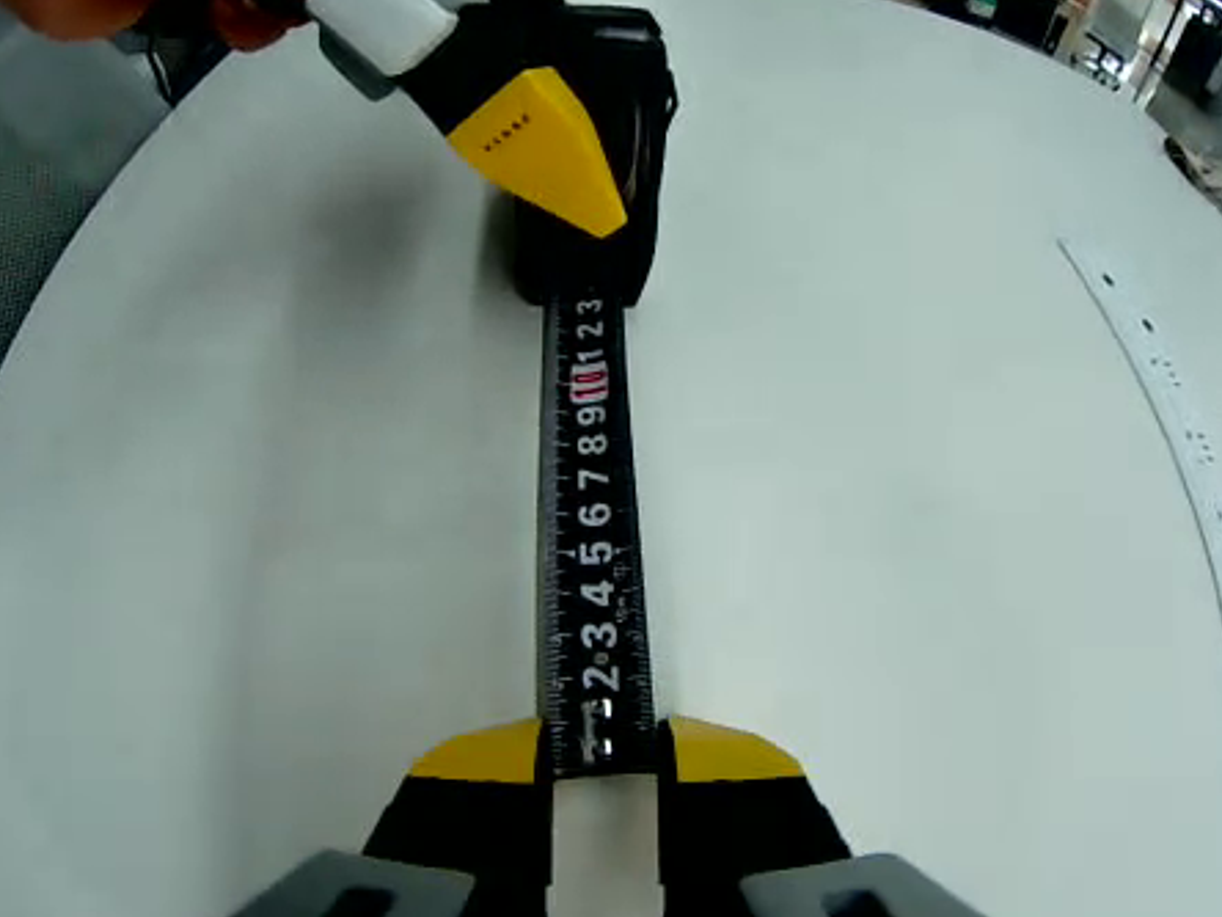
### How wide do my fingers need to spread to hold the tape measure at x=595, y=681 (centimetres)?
2.2

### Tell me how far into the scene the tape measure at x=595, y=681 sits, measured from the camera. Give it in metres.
0.116

